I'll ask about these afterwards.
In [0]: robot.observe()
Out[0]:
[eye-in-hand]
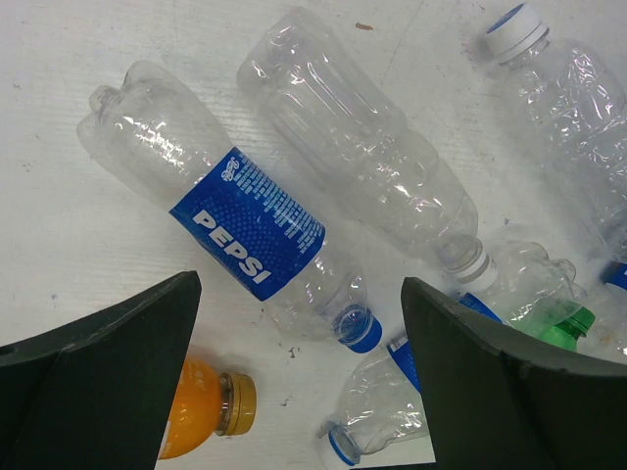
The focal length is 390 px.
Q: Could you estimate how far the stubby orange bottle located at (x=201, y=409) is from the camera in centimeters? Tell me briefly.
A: 23.4 cm from the camera.
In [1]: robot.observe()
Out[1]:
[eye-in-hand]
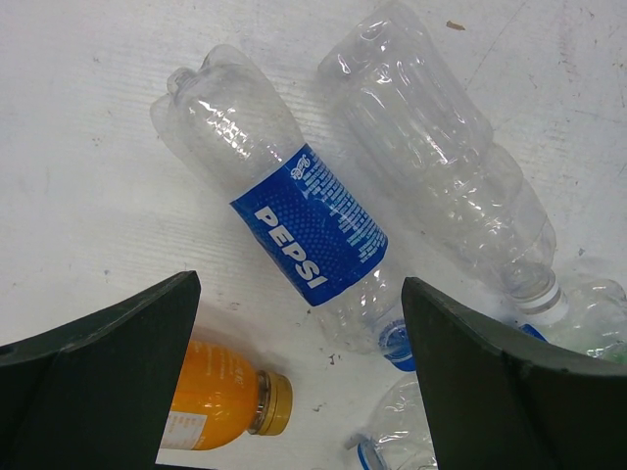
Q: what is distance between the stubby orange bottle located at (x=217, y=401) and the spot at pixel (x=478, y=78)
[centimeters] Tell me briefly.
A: My estimate is 25.7 cm.
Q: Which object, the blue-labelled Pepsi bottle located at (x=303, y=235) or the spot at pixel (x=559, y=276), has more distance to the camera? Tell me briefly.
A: The spot at pixel (x=559, y=276) is the more distant one.
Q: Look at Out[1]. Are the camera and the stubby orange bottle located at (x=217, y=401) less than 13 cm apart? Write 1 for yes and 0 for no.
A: 0
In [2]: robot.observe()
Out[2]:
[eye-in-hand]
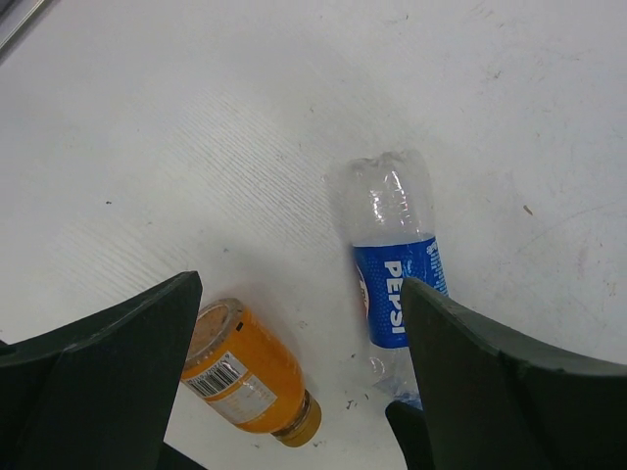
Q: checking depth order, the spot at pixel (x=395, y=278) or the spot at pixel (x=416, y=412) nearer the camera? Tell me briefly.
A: Looks like the spot at pixel (x=416, y=412).
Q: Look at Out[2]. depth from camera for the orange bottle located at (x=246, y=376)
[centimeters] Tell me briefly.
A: About 23.9 cm.
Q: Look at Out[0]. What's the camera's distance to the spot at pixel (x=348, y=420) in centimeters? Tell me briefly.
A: Depth: 31.5 cm.
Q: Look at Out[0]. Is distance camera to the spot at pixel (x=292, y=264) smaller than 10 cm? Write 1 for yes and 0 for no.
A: 0
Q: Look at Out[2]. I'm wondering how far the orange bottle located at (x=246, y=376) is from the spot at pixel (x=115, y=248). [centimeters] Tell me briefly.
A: I get 13.8 cm.
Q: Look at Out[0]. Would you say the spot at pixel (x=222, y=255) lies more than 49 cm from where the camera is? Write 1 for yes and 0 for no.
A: 0
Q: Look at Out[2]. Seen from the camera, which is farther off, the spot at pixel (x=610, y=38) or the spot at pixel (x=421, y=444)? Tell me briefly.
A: The spot at pixel (x=610, y=38) is the farther one.
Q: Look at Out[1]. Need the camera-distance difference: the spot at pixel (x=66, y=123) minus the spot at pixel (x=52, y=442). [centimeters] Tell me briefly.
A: About 16.2 cm.
